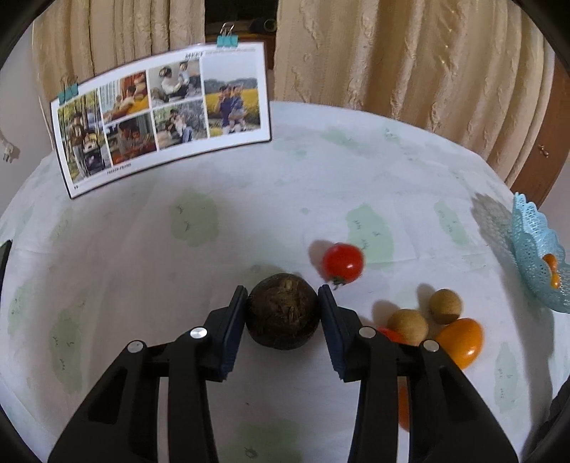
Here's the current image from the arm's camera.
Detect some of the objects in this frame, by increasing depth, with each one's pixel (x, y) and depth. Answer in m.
1. orange cherry tomato: [393, 336]; 0.103 m
2. light brown round ball: [410, 324]; 0.109 m
3. light brown round ball: [445, 306]; 0.120 m
4. red cherry tomato: [343, 263]; 0.136 m

